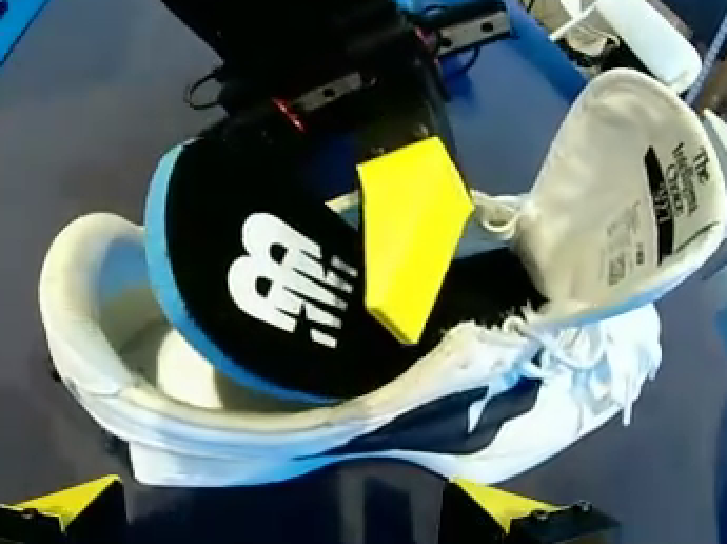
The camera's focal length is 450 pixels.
1. Depth to the tongue near 629,201, please. Answer in mm.
It's 114 millimeters away.
2. Depth to the spot at 610,55, please. Answer in mm.
It's 1667 millimeters away.
3. Depth to the spot at 386,125, please. Answer in mm.
It's 113 millimeters away.
4. Depth to the spot at 7,367, please. Answer in mm.
It's 174 millimeters away.
5. Depth to the spot at 17,441, please. Answer in mm.
It's 157 millimeters away.
6. Depth to the spot at 586,382, please. Answer in mm.
It's 174 millimeters away.
